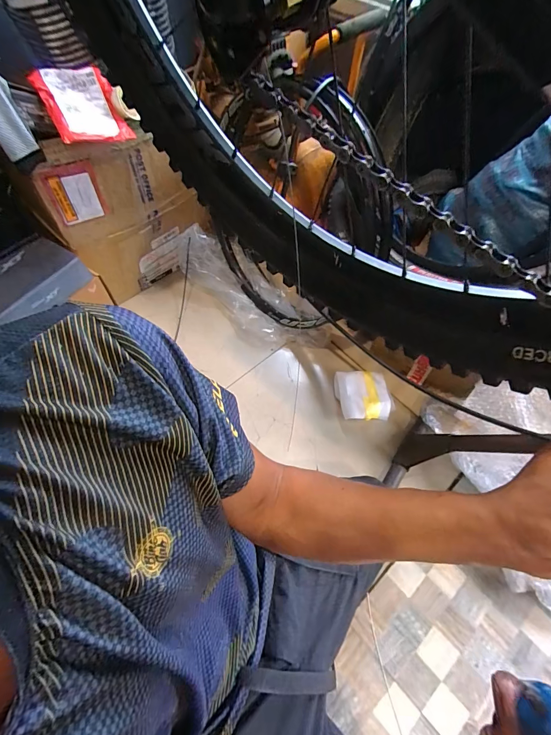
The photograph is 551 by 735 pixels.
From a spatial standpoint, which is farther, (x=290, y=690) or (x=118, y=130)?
(x=118, y=130)

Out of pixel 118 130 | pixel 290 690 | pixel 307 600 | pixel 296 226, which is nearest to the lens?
pixel 296 226

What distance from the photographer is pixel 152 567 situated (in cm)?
22.5

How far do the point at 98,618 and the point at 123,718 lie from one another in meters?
0.072

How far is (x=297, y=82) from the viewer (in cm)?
67.7

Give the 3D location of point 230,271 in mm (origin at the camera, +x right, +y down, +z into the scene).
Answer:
(-149, -317, 1168)

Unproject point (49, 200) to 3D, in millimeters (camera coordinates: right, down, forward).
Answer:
(-500, -370, 784)

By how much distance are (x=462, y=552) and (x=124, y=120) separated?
3.081 ft

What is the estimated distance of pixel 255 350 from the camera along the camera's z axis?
110.1 centimetres

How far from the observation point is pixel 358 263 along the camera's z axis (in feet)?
1.097

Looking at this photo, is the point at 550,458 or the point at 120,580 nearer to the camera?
the point at 120,580

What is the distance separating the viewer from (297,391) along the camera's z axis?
104.3cm

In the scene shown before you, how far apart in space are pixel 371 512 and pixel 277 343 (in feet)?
2.694

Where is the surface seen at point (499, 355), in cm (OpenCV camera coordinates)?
(16.9, -0.9, 26.7)

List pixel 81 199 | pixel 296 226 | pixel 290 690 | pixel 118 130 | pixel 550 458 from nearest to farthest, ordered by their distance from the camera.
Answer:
pixel 550 458, pixel 296 226, pixel 290 690, pixel 118 130, pixel 81 199

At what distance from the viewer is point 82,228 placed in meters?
0.871

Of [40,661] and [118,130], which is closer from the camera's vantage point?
[40,661]

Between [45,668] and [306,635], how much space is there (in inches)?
17.85

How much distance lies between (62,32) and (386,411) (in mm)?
1089

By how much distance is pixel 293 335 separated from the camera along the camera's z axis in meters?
1.085

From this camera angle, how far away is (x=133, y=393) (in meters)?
0.229

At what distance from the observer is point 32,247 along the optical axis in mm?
842
